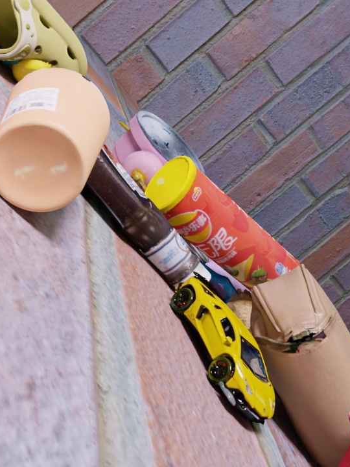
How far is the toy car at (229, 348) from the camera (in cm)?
51.5
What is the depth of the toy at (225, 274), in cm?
80.7
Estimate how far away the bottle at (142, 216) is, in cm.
57.3
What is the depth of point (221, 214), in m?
0.650
